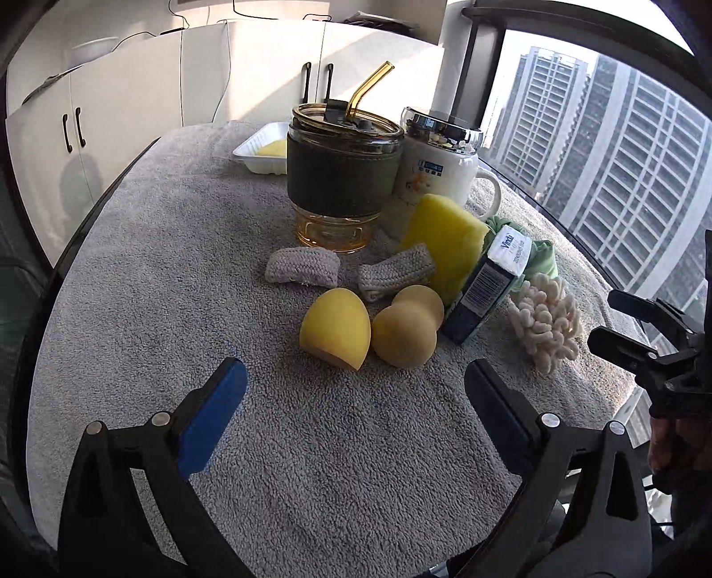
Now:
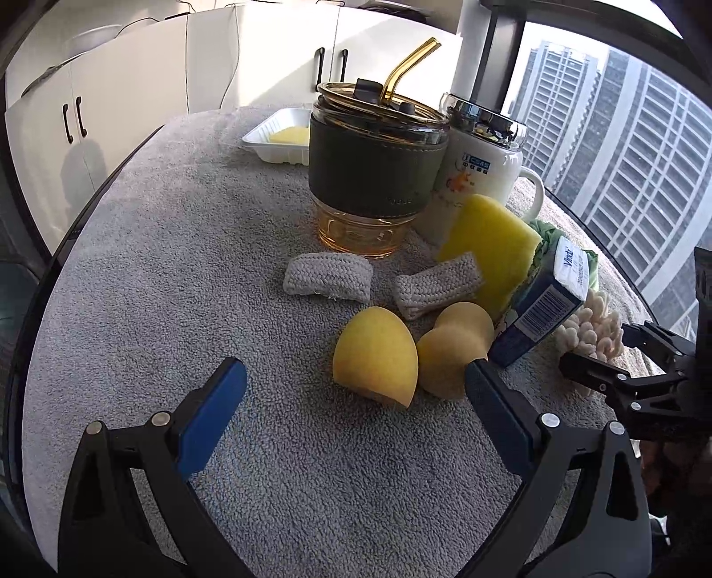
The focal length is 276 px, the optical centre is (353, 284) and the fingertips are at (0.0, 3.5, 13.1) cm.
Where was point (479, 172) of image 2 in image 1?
[434, 175]
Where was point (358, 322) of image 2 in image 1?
[322, 301]
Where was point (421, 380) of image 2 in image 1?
[376, 350]
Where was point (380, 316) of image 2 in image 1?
[340, 296]
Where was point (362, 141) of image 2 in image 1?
[327, 154]
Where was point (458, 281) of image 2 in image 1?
[411, 268]
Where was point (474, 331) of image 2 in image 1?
[424, 309]
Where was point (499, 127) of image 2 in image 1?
[454, 135]
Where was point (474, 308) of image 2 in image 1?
[425, 289]
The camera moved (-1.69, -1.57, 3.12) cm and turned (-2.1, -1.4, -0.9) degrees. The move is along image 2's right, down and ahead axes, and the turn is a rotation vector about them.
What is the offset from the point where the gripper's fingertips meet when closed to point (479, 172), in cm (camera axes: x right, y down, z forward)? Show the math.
In image 1: (434, 175)
Lens distortion: too large to triangulate
Depth ≈ 16.8 cm
Right of the camera ≈ 8.9 cm
Down from the camera ≈ -7.9 cm
Offset = (right, down, depth) - fingertips = (8.9, -7.9, 16.8) - (0.0, 3.5, 13.1) = (8.9, -11.4, 3.7) cm
Would closing now pinch that exact spot? no
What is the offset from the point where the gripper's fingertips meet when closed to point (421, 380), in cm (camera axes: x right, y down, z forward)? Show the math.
In image 1: (376, 350)
Lens distortion: too large to triangulate
Depth ≈ 13.0 cm
Right of the camera ≈ 3.4 cm
Down from the camera ≈ 4.9 cm
Offset = (right, down, depth) - fingertips = (3.4, 4.9, 13.0) - (0.0, 3.5, 13.1) = (3.4, 1.4, -0.1) cm
Would closing now pinch that exact spot? maybe
